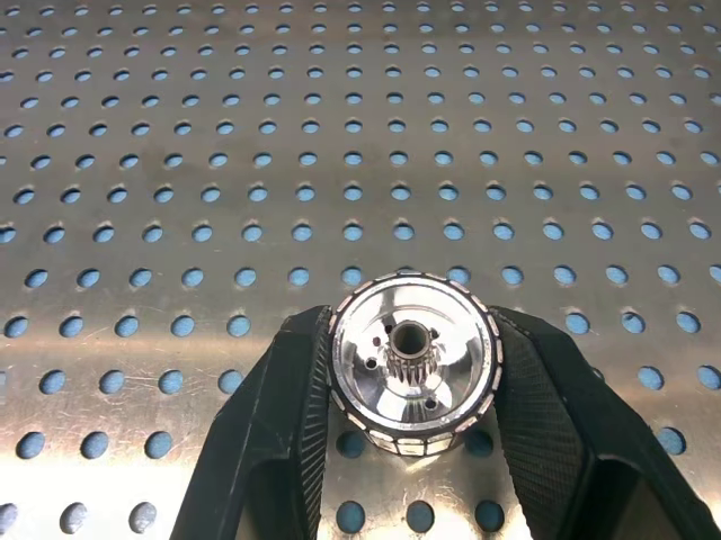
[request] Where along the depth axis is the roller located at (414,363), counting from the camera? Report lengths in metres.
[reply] Around 0.091 metres.
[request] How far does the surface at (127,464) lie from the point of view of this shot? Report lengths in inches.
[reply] Around 4.5 inches.
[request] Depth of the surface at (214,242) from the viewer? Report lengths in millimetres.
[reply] Around 151 millimetres.
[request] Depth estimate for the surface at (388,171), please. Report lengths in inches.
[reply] Around 6.5 inches.
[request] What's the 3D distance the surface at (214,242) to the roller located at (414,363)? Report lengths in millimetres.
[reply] Around 89 millimetres.
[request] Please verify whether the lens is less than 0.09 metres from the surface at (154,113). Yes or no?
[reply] No.
